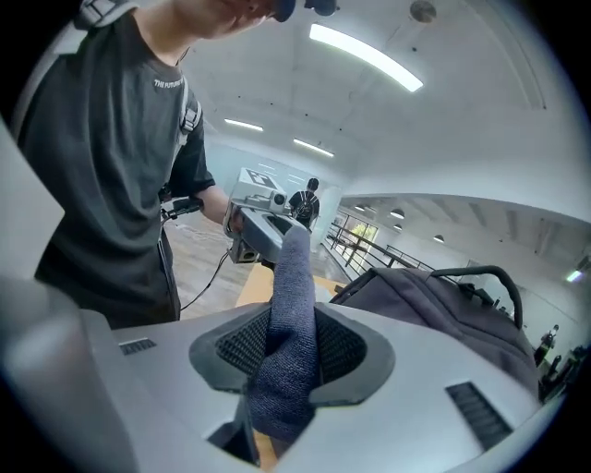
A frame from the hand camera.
- point (251, 127) distance from lens: 341 cm.
- point (383, 187) camera depth: 292 cm.
- larger camera distance point (197, 300) or point (359, 190): Point (359, 190).
